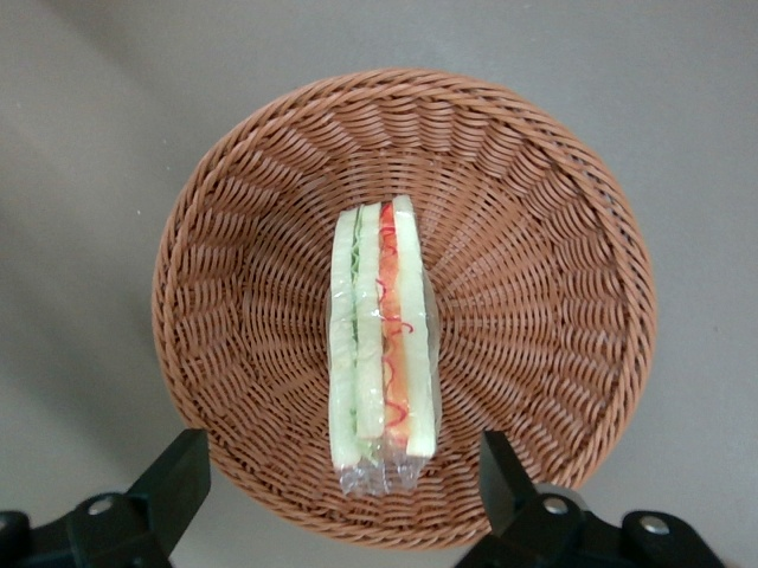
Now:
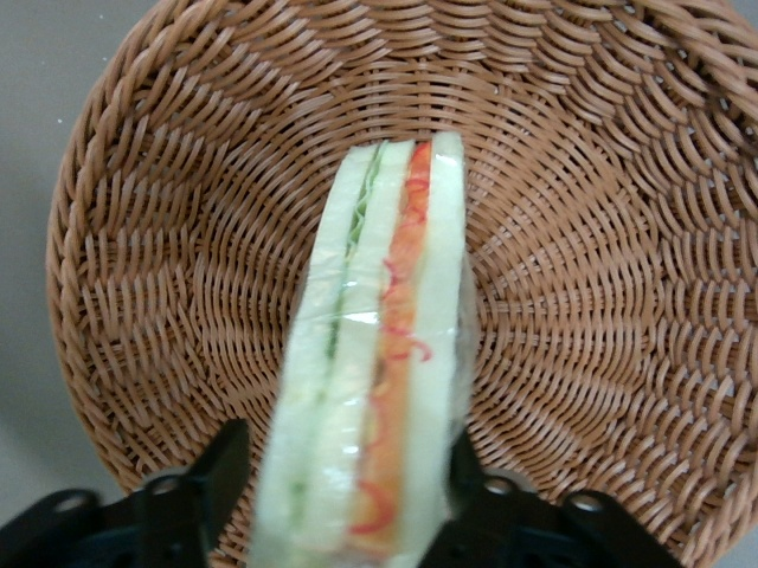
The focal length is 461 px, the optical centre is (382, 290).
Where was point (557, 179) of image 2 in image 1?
[478, 215]
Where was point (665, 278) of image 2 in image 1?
[561, 271]
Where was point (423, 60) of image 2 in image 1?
[382, 150]
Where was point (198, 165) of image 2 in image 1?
[241, 232]
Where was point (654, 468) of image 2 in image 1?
[570, 399]
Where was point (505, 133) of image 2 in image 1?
[440, 190]
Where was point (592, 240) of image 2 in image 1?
[507, 252]
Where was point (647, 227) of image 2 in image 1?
[542, 239]
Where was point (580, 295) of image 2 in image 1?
[505, 289]
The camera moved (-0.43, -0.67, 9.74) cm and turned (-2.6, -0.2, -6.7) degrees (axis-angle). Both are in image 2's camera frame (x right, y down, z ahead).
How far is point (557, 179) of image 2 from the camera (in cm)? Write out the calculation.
In image 1: (478, 215)
Lens distortion: small
With the camera's turn undone = (478, 215) rotated by (2.6, 0.2, 6.7) degrees = (490, 205)
Parallax in x = 490 - 557 = -67 px
Pixels from centre = 490 - 382 = 108 px
Depth = (focal length * move right - pixels from centre * move ahead) / parallax = (461 * (-0.43) - 108 * 9.74) / (-67) = (-198.23 - 1051.92) / (-67) = -1250.15 / (-67) = 18.7 cm
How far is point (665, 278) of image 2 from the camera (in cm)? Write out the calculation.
In image 1: (561, 271)
Lens distortion: small
With the camera's turn undone = (561, 271) rotated by (2.6, 0.2, 6.7) degrees = (565, 271)
Parallax in x = 565 - 665 = -100 px
Pixels from centre = 565 - 382 = 183 px
Depth = (focal length * move right - pixels from centre * move ahead) / parallax = (461 * (-0.43) - 183 * 9.74) / (-100) = (-198.23 - 1782.42) / (-100) = -1980.65 / (-100) = 19.8 cm
